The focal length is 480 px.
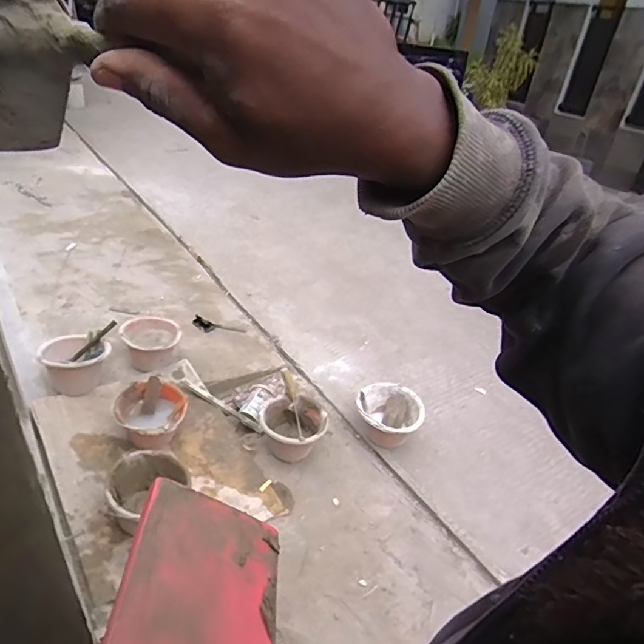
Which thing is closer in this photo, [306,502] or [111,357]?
[306,502]

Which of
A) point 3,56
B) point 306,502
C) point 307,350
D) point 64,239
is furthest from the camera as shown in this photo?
point 64,239

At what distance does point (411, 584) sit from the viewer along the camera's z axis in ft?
4.524

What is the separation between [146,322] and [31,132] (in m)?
1.780

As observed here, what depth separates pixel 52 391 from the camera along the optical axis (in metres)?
1.593

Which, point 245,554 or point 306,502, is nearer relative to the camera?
point 245,554

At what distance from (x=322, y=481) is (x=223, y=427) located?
1.300 ft

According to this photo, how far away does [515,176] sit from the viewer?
24.6cm

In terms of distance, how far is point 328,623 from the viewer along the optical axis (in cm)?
127.7

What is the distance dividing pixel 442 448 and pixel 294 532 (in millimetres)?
631

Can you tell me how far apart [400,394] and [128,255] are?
1606 mm

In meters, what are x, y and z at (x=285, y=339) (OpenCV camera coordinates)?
(-0.161, 0.076, 2.091)

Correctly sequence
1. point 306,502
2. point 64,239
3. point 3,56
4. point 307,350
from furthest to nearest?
1. point 64,239
2. point 307,350
3. point 306,502
4. point 3,56

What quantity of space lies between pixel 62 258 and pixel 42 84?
8.161 feet

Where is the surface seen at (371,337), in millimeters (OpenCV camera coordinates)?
(212, 65, 2106)

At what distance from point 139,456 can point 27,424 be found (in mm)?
412

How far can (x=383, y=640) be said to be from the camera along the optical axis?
127.3 cm

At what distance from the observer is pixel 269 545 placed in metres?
0.309

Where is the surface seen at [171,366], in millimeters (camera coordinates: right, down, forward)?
(-580, 172, 1825)

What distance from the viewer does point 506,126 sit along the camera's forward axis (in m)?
0.257

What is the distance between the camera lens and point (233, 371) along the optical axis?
194.4cm

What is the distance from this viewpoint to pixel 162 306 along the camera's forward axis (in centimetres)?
222.0

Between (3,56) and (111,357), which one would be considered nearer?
(3,56)
